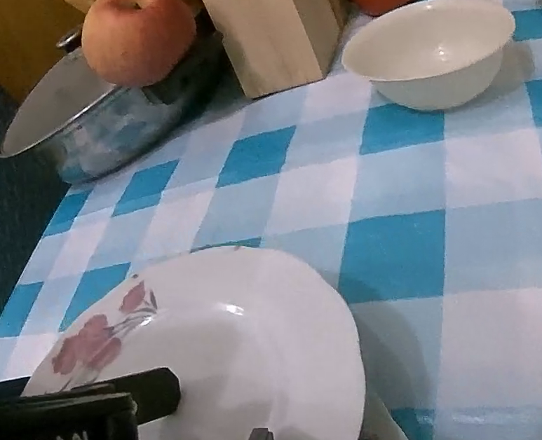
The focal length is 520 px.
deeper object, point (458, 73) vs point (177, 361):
point (458, 73)
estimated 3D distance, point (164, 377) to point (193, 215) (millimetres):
199
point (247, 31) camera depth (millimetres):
408
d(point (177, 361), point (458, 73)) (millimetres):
218
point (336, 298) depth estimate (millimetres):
172
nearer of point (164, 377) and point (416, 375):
point (164, 377)
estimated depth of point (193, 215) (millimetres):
369
